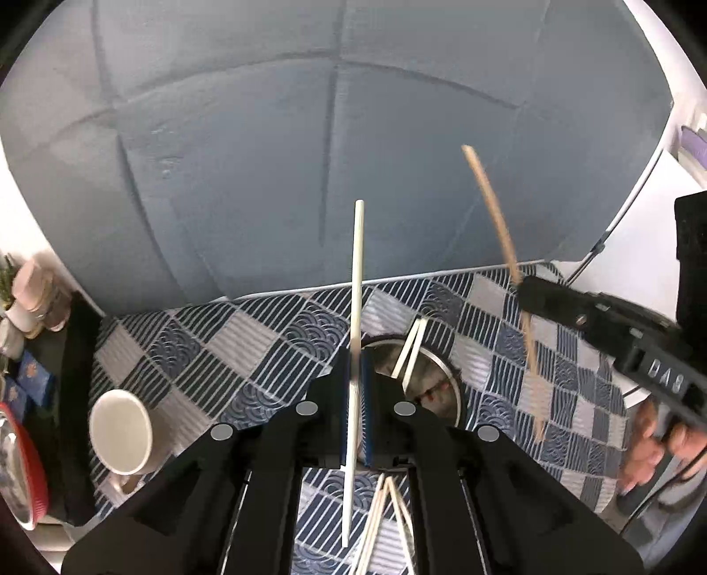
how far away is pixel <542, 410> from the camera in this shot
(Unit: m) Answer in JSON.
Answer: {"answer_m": 0.341}
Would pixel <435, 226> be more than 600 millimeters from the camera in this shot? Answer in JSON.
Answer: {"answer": false}
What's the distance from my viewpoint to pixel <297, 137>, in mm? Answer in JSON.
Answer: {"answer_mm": 217}
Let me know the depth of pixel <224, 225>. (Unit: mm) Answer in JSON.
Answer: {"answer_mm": 273}
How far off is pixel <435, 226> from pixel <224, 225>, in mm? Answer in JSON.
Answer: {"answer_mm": 279}
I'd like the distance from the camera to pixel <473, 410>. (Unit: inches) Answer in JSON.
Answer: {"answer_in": 13.2}
